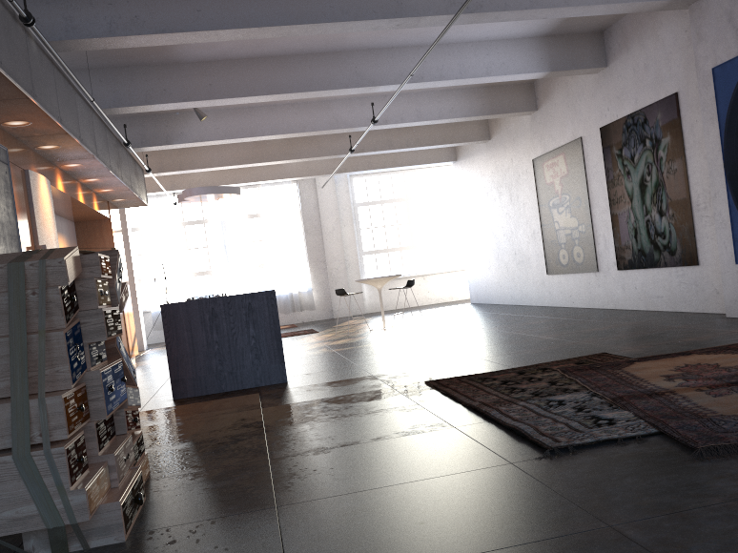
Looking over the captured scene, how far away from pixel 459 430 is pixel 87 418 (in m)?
2.10

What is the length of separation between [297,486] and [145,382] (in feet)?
23.9

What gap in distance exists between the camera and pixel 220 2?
816 centimetres

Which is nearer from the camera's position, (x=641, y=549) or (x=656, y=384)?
(x=641, y=549)

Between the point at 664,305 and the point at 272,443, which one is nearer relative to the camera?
the point at 272,443

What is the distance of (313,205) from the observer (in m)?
22.6

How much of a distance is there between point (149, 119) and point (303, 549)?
38.2ft

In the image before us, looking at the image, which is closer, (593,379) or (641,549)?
(641,549)

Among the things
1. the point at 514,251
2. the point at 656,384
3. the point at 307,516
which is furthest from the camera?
the point at 514,251

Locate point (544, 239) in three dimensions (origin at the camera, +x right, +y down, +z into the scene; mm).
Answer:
(3177, -664, 15085)

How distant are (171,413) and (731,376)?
15.4ft

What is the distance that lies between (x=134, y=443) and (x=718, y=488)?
3008mm

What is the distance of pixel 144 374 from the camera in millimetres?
12364

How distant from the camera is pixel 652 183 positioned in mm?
10886

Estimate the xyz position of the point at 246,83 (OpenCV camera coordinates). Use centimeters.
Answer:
(-157, -249, 1105)

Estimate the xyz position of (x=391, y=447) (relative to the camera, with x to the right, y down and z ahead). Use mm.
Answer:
(127, 956, 4703)

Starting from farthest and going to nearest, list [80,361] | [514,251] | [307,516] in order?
1. [514,251]
2. [80,361]
3. [307,516]

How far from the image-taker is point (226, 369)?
28.4ft

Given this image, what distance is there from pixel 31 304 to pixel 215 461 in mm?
1777

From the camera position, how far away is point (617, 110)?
1164 cm

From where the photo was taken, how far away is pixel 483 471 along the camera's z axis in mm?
3861

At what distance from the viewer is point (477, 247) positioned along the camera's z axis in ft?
64.1

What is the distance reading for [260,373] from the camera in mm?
8703
